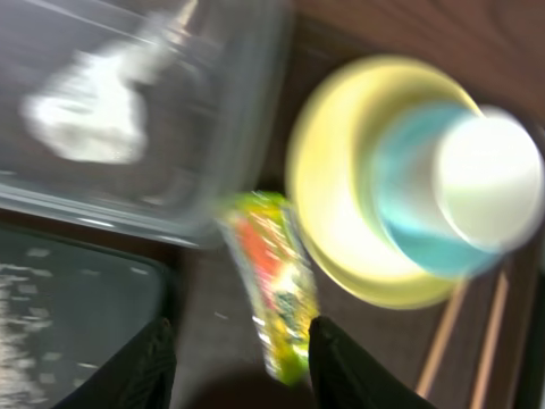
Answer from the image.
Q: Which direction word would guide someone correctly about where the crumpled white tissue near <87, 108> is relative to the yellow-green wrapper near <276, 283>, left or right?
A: Left
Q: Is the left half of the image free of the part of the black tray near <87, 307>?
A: No
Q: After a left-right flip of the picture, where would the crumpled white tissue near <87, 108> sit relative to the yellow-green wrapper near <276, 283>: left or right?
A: Right
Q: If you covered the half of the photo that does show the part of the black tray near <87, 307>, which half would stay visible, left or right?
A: Right
